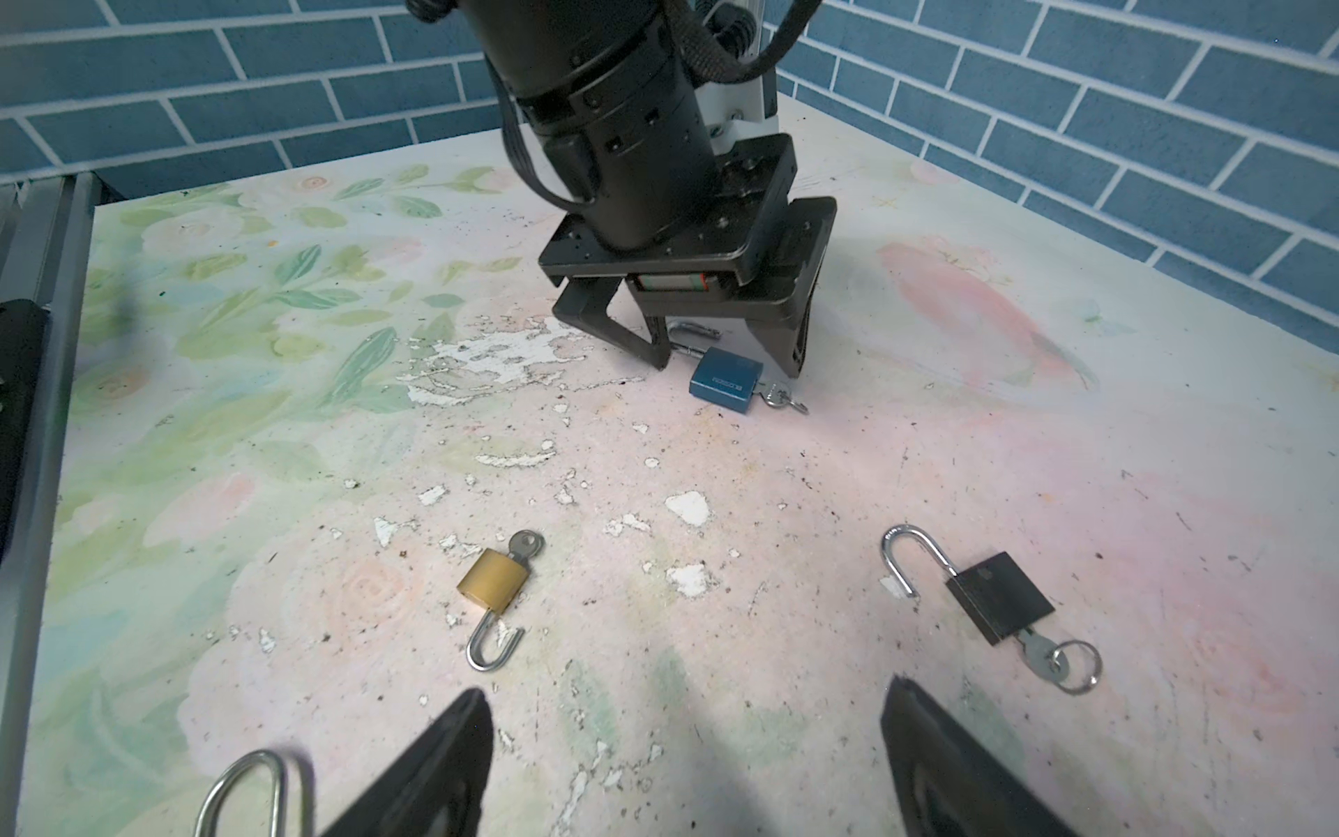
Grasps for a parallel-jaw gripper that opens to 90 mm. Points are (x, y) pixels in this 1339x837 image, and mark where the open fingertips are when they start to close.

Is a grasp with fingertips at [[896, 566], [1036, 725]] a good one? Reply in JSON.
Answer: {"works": false, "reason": "misses"}

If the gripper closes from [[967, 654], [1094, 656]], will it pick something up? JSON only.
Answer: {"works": false, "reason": "slips"}

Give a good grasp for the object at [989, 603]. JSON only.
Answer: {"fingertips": [[948, 625], [1038, 578]]}

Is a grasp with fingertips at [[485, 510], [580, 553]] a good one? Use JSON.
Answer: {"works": false, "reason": "misses"}

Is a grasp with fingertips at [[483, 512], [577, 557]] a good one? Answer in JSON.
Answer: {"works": false, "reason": "misses"}

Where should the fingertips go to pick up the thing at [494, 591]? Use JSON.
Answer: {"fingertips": [[446, 562], [547, 612]]}

